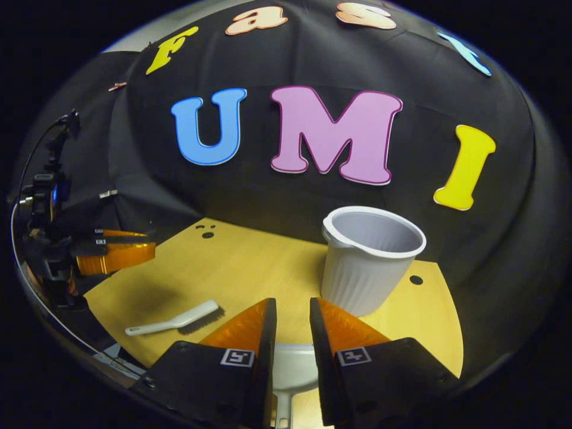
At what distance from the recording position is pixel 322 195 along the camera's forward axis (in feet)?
1.740

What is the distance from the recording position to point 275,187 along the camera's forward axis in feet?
1.853

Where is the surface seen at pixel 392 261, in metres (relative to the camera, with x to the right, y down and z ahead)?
(0.167, 0.084, 0.257)

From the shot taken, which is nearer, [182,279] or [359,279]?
[359,279]

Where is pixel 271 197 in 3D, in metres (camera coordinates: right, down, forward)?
(-0.046, -0.060, 0.594)

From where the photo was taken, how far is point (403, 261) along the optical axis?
257 mm

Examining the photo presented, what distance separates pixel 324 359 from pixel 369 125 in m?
0.470

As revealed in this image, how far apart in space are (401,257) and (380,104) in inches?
14.55

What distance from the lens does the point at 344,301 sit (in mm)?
350

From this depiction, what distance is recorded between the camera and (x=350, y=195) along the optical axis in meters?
0.501

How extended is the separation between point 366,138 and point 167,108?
68.0 cm

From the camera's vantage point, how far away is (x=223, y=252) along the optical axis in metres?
0.614

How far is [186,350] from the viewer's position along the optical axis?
0.060m

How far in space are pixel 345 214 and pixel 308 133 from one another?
0.244m

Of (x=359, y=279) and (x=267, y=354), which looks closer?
(x=267, y=354)

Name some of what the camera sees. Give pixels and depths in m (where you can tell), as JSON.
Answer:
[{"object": "small white broom", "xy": [173, 322], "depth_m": 0.280}, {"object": "white dustpan", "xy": [294, 369]}, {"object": "wooden table", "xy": [260, 267], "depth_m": 0.558}]

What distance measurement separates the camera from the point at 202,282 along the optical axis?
0.479 meters

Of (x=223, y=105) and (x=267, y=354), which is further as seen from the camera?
(x=223, y=105)
